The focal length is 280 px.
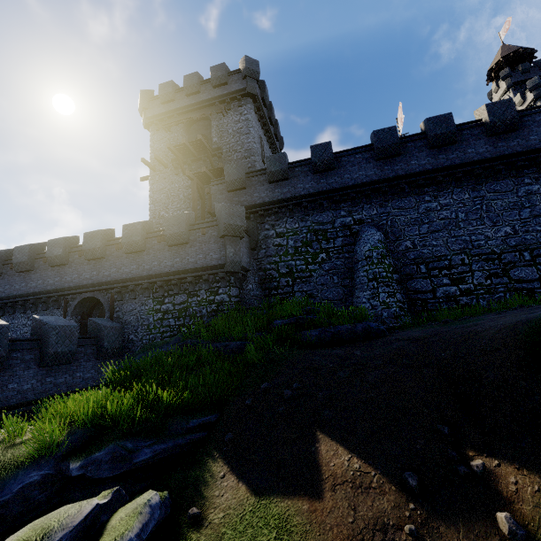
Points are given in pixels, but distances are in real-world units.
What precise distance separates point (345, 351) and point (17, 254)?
889 inches

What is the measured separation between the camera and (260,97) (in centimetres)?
2571

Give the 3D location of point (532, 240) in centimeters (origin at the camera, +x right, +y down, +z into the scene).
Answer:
(1388, -160, 1527)

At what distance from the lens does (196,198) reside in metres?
21.4

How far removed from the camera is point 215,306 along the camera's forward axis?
16.0 meters

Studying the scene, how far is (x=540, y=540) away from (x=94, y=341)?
17.3 meters

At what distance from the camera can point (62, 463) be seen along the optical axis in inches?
241

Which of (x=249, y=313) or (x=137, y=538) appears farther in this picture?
(x=249, y=313)

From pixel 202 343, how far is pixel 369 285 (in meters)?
9.31

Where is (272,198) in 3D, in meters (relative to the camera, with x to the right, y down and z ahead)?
(0.11, -4.80, 18.93)

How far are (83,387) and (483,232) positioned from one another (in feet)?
74.5

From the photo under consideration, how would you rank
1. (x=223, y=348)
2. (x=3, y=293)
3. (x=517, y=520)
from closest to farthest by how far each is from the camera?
(x=517, y=520)
(x=223, y=348)
(x=3, y=293)

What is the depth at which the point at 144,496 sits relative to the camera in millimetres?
4718

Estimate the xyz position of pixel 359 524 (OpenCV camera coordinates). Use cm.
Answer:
(147, 417, 467)

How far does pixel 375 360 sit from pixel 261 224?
12693 mm

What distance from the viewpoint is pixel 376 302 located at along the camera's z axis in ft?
49.3

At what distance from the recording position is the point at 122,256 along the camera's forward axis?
17683mm

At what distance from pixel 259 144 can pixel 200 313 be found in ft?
53.6

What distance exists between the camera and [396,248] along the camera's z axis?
1687 cm

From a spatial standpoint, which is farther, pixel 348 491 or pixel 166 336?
pixel 166 336

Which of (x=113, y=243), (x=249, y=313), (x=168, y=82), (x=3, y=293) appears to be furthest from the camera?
(x=168, y=82)

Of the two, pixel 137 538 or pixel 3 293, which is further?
pixel 3 293

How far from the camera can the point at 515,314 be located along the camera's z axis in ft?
28.4
